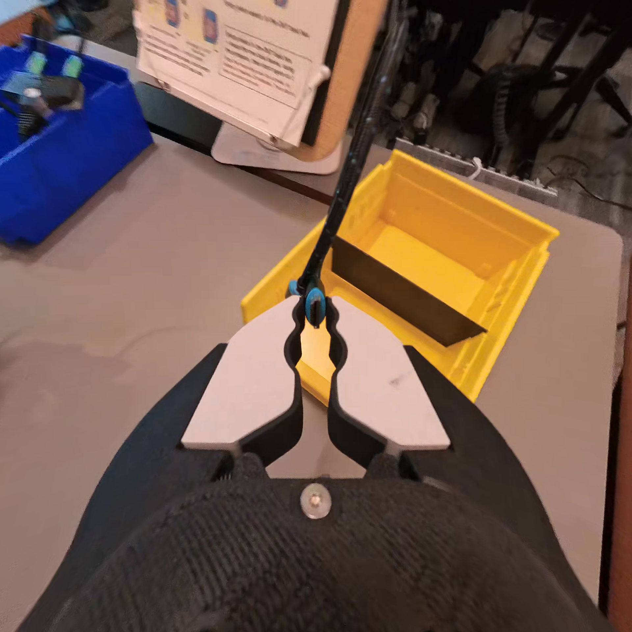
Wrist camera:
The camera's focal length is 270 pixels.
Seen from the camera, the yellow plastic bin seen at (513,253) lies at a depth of 333 mm.
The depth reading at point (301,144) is 343 mm.
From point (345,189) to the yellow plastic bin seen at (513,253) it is 320 mm.
